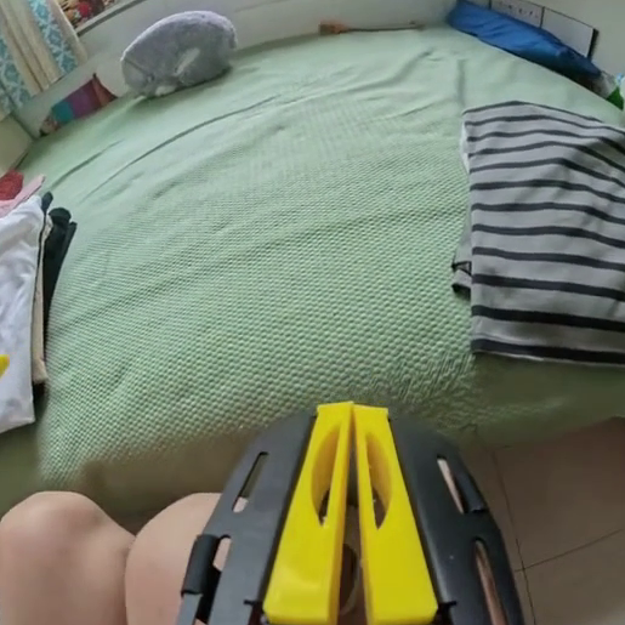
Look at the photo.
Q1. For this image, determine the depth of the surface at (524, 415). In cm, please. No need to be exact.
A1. Approximately 27 cm

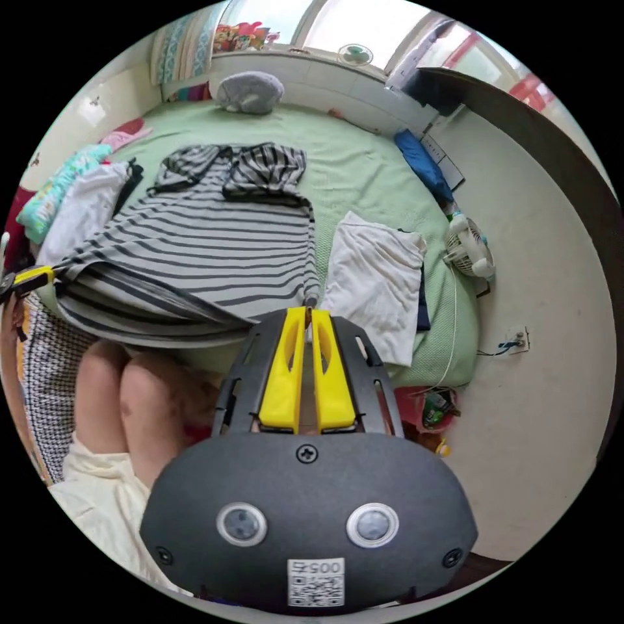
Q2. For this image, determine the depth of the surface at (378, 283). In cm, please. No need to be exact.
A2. Approximately 38 cm

